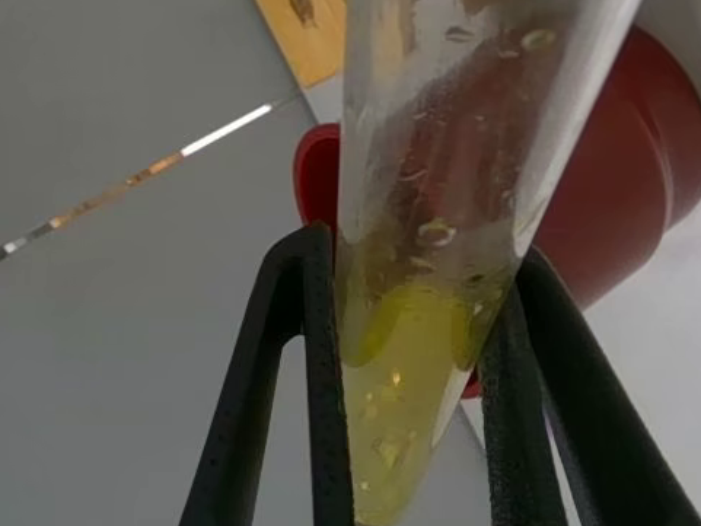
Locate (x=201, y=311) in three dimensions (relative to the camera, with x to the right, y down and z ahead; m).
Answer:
(-0.069, 0.022, 0.432)

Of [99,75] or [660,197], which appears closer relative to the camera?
[660,197]

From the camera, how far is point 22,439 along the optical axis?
0.40 metres

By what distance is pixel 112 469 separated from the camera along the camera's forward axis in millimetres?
415

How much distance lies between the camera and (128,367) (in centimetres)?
41.8

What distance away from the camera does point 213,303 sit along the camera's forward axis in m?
0.43

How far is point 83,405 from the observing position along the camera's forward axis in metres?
0.41

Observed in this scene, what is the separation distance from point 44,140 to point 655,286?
256 millimetres

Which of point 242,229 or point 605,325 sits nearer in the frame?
point 605,325

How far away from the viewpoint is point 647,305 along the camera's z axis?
322mm

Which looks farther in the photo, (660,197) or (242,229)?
(242,229)

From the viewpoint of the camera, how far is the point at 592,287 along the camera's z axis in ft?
0.82

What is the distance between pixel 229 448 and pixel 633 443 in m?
0.04

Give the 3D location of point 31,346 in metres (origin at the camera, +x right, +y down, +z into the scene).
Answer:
(-0.138, 0.036, 0.401)

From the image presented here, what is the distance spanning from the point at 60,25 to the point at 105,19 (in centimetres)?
2.0

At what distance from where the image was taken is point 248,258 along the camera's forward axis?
1.443 ft

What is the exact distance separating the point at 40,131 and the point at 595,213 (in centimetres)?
25.8
